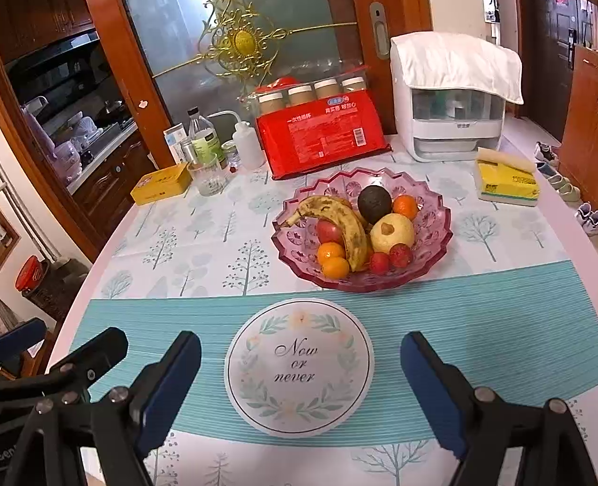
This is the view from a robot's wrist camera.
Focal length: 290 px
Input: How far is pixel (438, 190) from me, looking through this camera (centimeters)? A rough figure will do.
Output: About 54 cm
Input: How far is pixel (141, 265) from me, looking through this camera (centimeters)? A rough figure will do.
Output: About 58 cm
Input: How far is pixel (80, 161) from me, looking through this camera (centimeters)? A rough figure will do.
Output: About 126 cm
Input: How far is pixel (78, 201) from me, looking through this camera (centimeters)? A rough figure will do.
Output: About 121 cm
